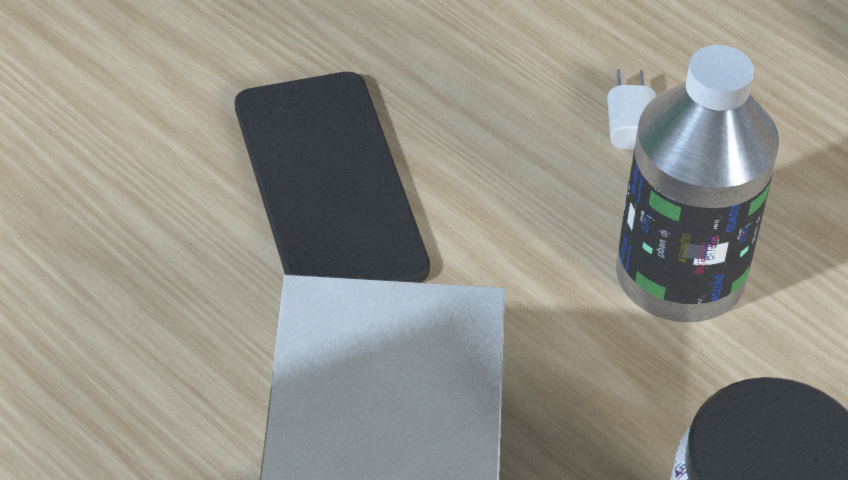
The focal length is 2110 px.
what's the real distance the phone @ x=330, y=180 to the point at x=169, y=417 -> The segment joining the phone @ x=330, y=180 and the point at x=169, y=417 has a length of 166 mm.
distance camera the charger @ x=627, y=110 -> Looking through the camera, the charger @ x=627, y=110 is about 1136 mm away.
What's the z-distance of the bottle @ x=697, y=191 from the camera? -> In this image, the depth of the bottle @ x=697, y=191 is roughly 992 mm.
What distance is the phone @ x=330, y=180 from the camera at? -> The phone @ x=330, y=180 is at a depth of 1111 mm.
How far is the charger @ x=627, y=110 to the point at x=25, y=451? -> A string stretched from the charger @ x=627, y=110 to the point at x=25, y=451 would measure 369 mm.
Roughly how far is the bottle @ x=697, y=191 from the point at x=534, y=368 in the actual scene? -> The distance of the bottle @ x=697, y=191 from the point at x=534, y=368 is about 126 mm.
